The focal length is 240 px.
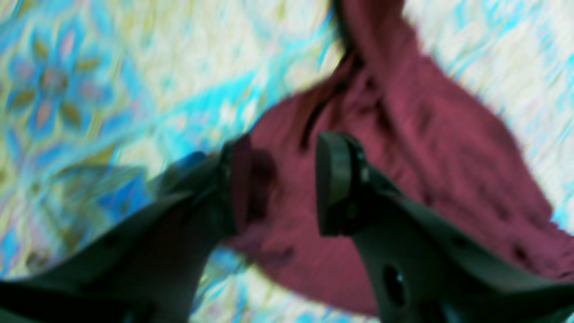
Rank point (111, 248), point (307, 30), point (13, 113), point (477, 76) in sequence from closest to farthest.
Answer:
point (111, 248)
point (13, 113)
point (307, 30)
point (477, 76)

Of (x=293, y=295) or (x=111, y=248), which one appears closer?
(x=111, y=248)

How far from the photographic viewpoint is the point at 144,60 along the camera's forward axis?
169mm

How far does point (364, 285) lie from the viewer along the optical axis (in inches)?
8.61

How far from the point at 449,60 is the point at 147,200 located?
31.7 cm

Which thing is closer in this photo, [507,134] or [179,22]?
[179,22]

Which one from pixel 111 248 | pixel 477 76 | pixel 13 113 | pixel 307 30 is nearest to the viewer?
pixel 111 248

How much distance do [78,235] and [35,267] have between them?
31 millimetres

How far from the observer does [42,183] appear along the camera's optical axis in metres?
0.15

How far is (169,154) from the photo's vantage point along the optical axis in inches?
6.95

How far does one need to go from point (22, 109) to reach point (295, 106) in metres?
0.18

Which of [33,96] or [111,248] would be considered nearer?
[111,248]

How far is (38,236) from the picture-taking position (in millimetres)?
155

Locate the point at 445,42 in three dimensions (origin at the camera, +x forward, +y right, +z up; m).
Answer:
(0.257, 0.164, 0.129)

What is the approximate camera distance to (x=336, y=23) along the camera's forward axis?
8.37 inches

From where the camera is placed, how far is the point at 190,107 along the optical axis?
0.18 meters

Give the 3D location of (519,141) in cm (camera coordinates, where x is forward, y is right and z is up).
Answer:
(30.1, 28.6, 2.7)

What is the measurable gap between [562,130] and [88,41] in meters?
0.55

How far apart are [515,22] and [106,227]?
0.47m

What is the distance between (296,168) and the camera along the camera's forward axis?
0.635 ft

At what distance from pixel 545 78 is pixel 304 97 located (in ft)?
1.16

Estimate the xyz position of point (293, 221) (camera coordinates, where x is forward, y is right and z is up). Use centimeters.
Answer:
(20.1, 0.2, -4.8)

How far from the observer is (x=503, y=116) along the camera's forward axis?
0.959 feet
